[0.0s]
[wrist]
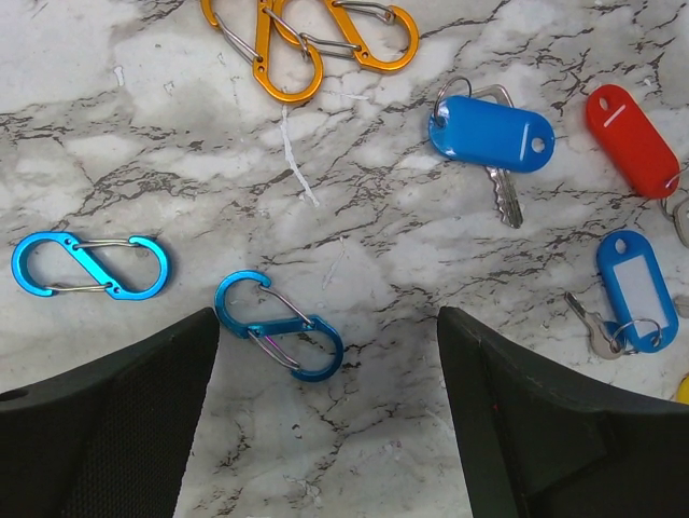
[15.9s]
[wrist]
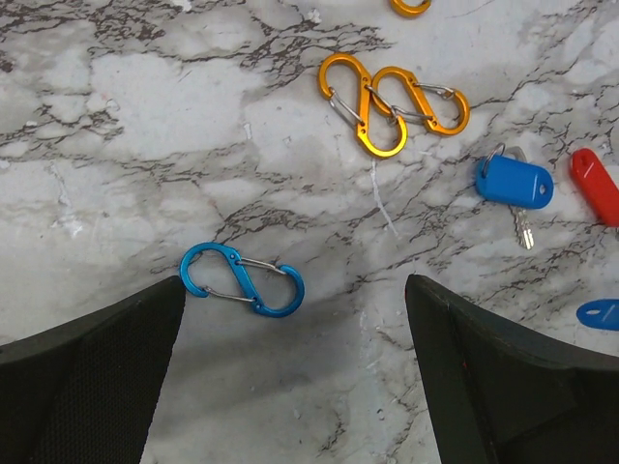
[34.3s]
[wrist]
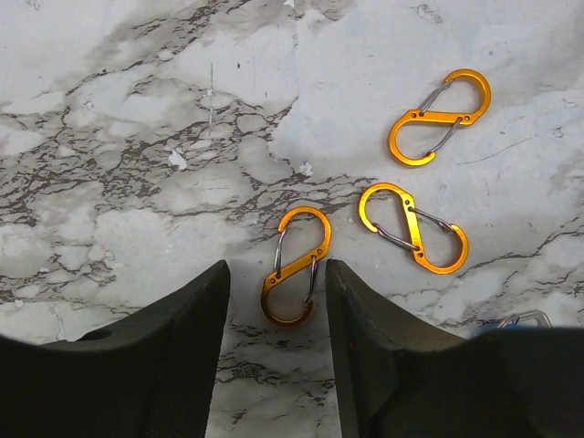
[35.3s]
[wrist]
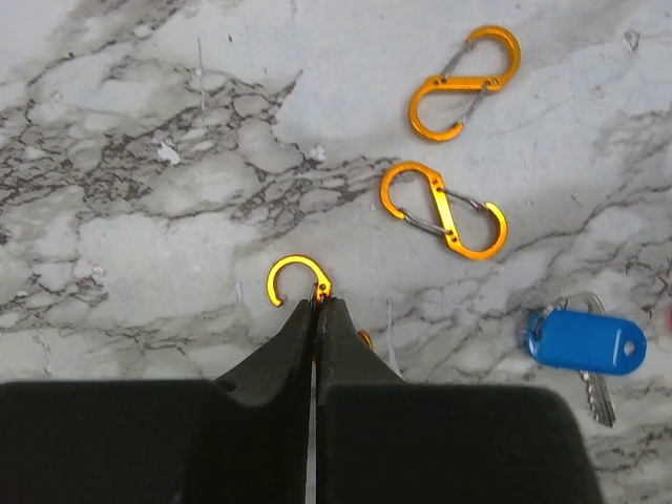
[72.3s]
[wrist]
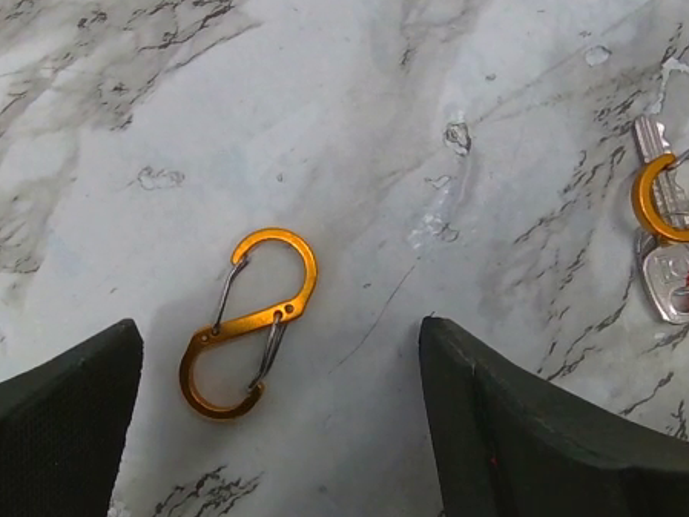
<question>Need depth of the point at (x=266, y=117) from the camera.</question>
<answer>roughly 158 mm</answer>
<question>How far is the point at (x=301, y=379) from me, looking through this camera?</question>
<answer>roughly 154 mm</answer>
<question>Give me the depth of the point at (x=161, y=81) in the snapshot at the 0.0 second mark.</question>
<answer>roughly 146 mm</answer>
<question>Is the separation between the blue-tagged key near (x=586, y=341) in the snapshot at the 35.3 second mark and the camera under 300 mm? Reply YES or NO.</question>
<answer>YES</answer>
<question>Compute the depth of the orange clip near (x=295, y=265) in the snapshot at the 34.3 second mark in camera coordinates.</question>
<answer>roughly 152 mm</answer>
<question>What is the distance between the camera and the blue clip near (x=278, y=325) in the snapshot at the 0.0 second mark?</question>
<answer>roughly 152 mm</answer>
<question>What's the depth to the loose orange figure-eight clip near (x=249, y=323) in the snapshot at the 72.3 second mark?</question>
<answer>roughly 152 mm</answer>
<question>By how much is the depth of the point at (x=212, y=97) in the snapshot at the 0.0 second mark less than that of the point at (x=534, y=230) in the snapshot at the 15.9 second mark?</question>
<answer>49 mm</answer>
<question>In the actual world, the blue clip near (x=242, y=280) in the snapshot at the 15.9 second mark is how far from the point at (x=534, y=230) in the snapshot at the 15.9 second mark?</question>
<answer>roughly 151 mm</answer>
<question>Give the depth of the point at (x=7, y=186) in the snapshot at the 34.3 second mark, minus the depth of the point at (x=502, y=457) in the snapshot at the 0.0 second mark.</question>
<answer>63 mm</answer>
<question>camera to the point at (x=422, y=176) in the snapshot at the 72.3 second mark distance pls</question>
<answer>roughly 157 mm</answer>
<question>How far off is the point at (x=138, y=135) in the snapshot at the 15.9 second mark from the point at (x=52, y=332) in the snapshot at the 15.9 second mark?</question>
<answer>roughly 85 mm</answer>
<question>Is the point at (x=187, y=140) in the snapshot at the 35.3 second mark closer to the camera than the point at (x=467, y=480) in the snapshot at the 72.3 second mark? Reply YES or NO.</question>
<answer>NO</answer>
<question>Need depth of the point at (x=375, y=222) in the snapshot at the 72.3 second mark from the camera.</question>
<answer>roughly 156 mm</answer>
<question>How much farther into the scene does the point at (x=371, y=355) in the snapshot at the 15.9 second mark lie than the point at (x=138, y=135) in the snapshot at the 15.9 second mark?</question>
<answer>roughly 27 mm</answer>
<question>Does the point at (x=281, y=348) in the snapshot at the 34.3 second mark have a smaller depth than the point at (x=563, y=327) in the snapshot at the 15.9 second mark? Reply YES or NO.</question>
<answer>YES</answer>
